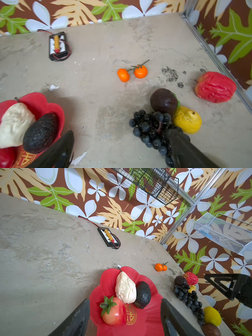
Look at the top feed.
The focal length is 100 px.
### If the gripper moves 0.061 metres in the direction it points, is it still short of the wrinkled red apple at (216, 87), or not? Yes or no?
yes

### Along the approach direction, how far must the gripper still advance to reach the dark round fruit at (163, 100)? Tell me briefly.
Approximately 0.118 metres.

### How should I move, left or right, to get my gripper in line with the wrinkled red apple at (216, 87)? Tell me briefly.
Going by the photo, right.

